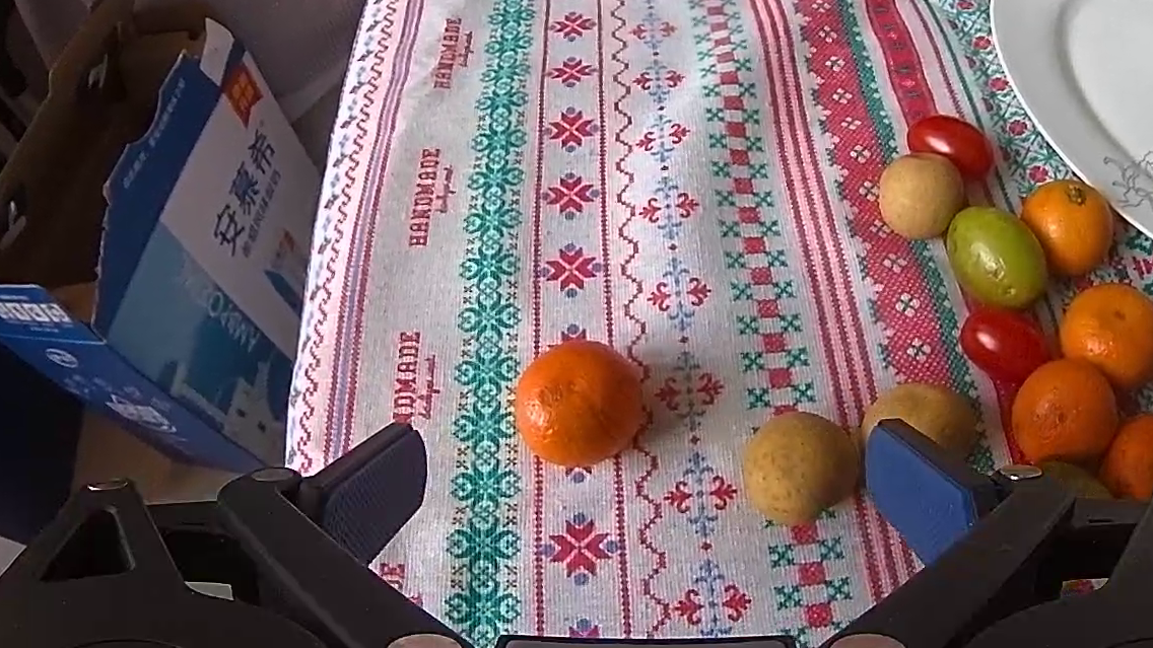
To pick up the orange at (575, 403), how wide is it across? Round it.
0.03 m
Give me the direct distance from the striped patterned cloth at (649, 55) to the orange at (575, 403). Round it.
0.15 m
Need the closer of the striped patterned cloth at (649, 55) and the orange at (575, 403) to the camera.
the orange
